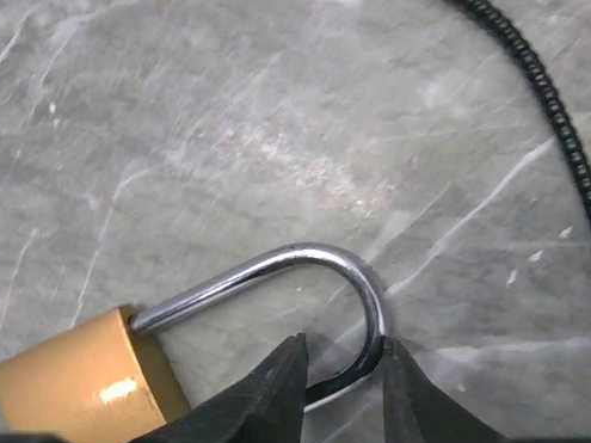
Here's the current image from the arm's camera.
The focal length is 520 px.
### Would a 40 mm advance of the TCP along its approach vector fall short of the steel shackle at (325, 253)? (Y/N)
N.

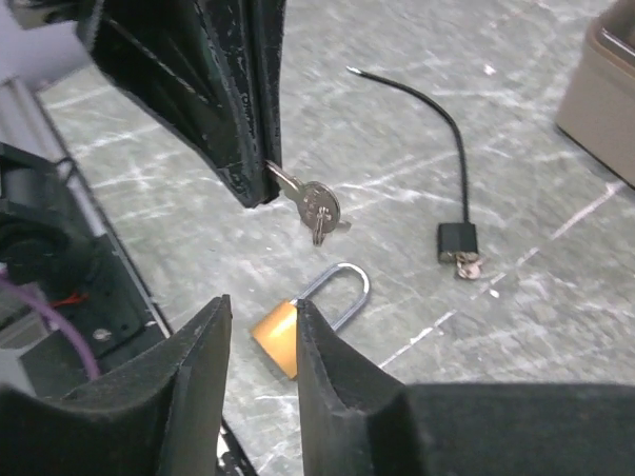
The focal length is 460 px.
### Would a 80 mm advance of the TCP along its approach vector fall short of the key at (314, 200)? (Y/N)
N.

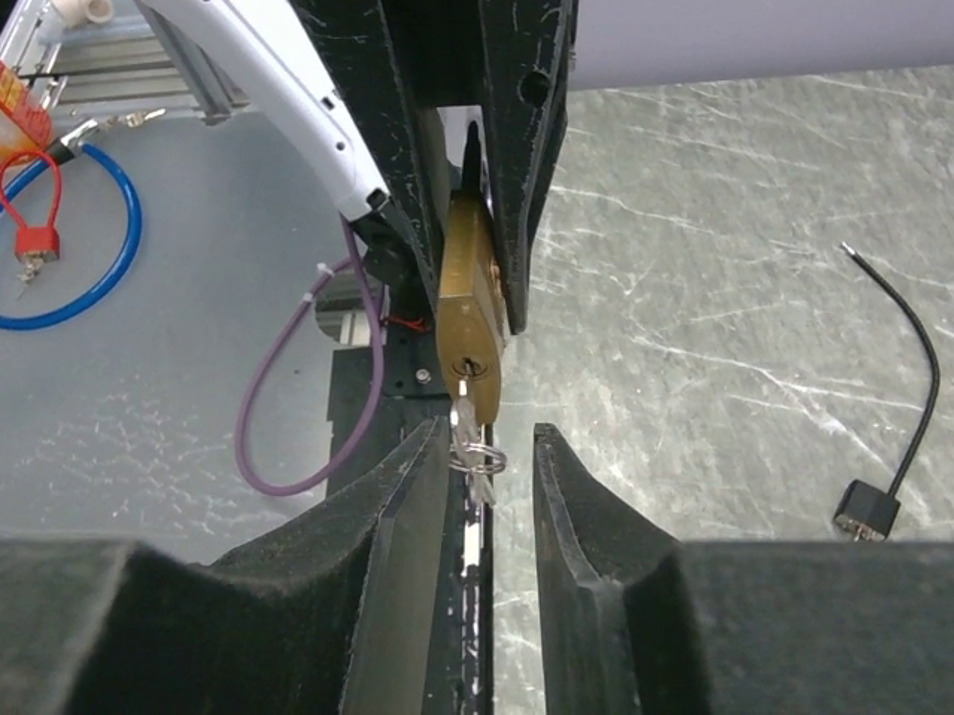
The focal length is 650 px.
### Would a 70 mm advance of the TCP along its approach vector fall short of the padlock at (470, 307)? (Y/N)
N.

